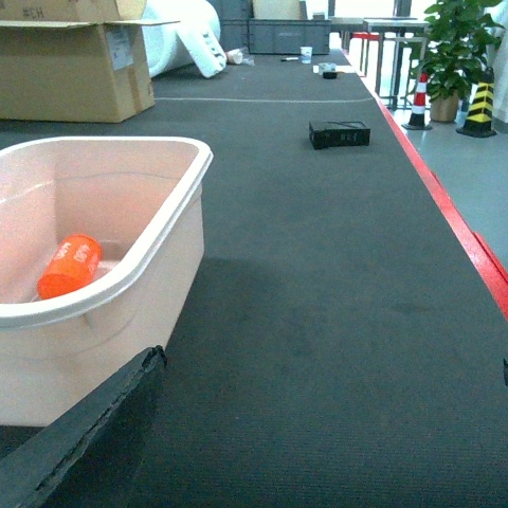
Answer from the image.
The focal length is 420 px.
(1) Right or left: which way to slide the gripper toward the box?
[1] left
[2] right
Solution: [1]
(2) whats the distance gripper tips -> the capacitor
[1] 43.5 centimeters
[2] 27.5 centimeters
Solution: [1]
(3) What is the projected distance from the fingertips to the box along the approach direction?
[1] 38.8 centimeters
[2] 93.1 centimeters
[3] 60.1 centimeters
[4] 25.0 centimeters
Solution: [4]
